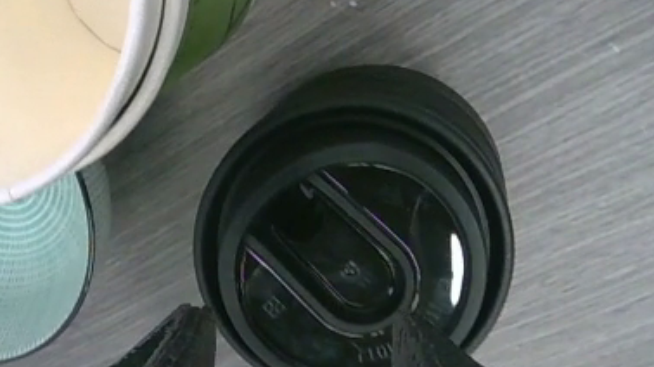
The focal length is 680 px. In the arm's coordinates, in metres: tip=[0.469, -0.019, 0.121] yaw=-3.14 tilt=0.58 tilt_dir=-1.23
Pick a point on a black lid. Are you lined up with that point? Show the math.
Black lid: at (355, 212)
Going straight down, the gripper lands at: (330, 263)
Gap right in the picture ~ 0.006 m
Gap up in the picture ~ 0.015 m
Picture right, in the arm's axes = (cos(yaw), sin(yaw)) = (cos(-3.14), sin(-3.14)) = (-1.000, -0.002)
Picture up, in the arm's axes = (-sin(yaw), cos(yaw)) = (0.002, -1.000)
Move = gap right * picture right + gap up * picture up = 0.006 * (-1.000, -0.002) + 0.015 * (0.002, -1.000) = (-0.006, -0.015) m
New position = tip + move = (0.469, -0.019) + (-0.006, -0.015) = (0.463, -0.034) m
Length of the move = sqrt((-0.006)**2 + (-0.015)**2) = 0.016 m
Lined up (within 0.02 m)? 0.016 < 0.02, so yes
